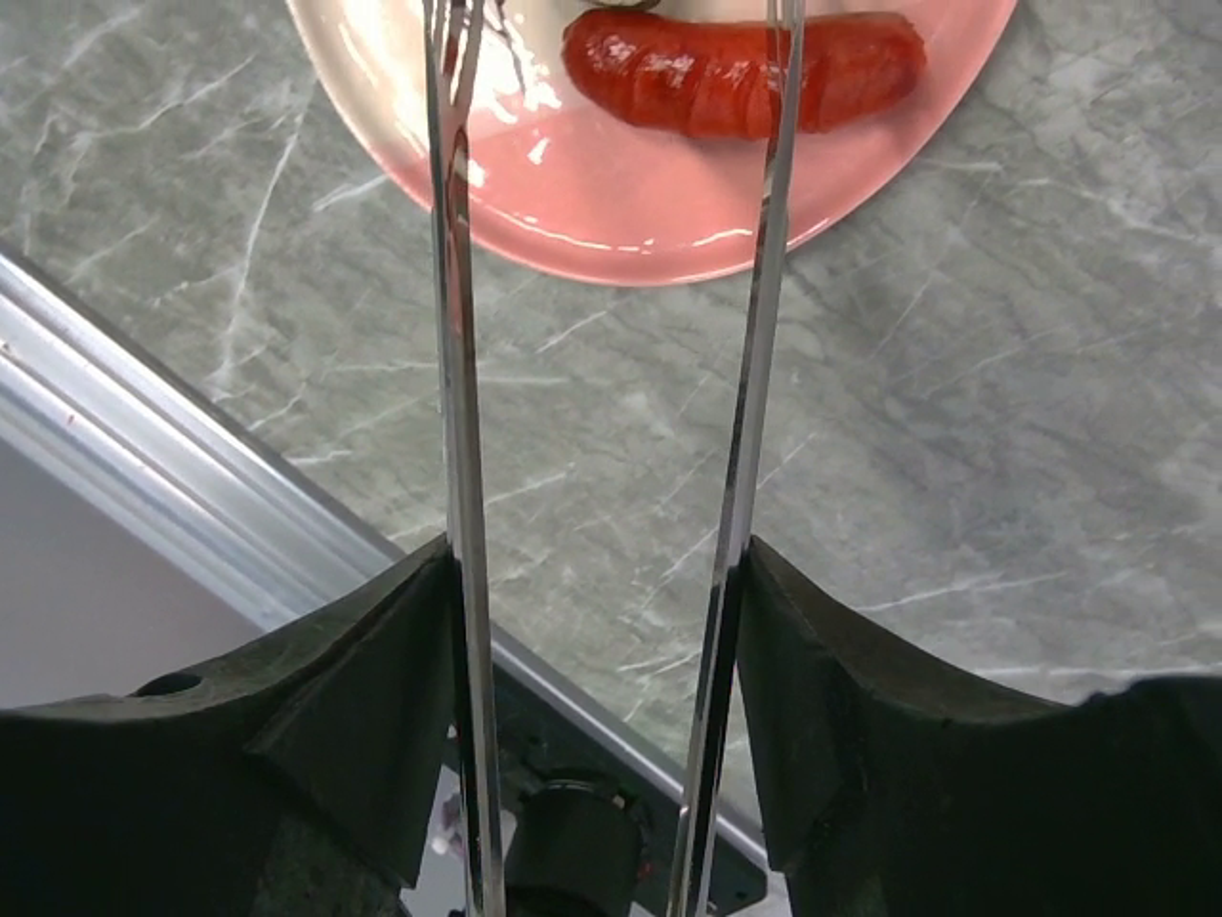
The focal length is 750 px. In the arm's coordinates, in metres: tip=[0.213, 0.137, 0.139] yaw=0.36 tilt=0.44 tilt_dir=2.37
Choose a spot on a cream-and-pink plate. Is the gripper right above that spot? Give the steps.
Cream-and-pink plate: at (650, 211)
Going straight down, the gripper lands at: (687, 338)
Error right in the picture ≈ -0.012 m
Error up in the picture ≈ 0.044 m
Picture right, in the arm's axes = (cos(yaw), sin(yaw)) = (cos(0.36), sin(0.36)) = (0.936, 0.352)
Picture up, in the arm's axes = (-sin(yaw), cos(yaw)) = (-0.352, 0.936)
Move = error right × picture right + error up × picture up = -0.012 × (0.936, 0.352) + 0.044 × (-0.352, 0.936) = (-0.027, 0.037) m
Goal = tip + move = (0.213, 0.137) + (-0.027, 0.037) = (0.186, 0.174) m
Distance to move = √((-0.027)² + 0.037²) = 0.046 m
Lined up (within 0.02 m)? 0.046 ≥ 0.02, so no
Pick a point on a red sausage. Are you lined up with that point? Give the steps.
Red sausage: at (736, 73)
Going straight down, the gripper lands at: (687, 338)
Error right in the picture ≈ 0.014 m
Error up in the picture ≈ 0.083 m
Picture right, in the arm's axes = (cos(yaw), sin(yaw)) = (cos(0.36), sin(0.36)) = (0.936, 0.352)
Picture up, in the arm's axes = (-sin(yaw), cos(yaw)) = (-0.352, 0.936)
Move = error right × picture right + error up × picture up = 0.014 × (0.936, 0.352) + 0.083 × (-0.352, 0.936) = (-0.016, 0.083) m
Goal = tip + move = (0.213, 0.137) + (-0.016, 0.083) = (0.197, 0.220) m
Distance to move = √((-0.016)² + 0.083²) = 0.085 m
Lined up (within 0.02 m)? 0.085 ≥ 0.02, so no
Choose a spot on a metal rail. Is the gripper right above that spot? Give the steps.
Metal rail: at (191, 459)
Going straight down, the gripper lands at: (687, 338)
Error right in the picture ≈ -0.218 m
Error up in the picture ≈ -0.069 m
Picture right, in the arm's axes = (cos(yaw), sin(yaw)) = (cos(0.36), sin(0.36)) = (0.936, 0.352)
Picture up, in the arm's axes = (-sin(yaw), cos(yaw)) = (-0.352, 0.936)
Move = error right × picture right + error up × picture up = -0.218 × (0.936, 0.352) + (-0.069) × (-0.352, 0.936) = (-0.180, -0.141) m
Goal = tip + move = (0.213, 0.137) + (-0.180, -0.141) = (0.033, -0.004) m
Distance to move = √((-0.180)² + (-0.141)²) = 0.229 m
Lined up (within 0.02 m)? 0.229 ≥ 0.02, so no
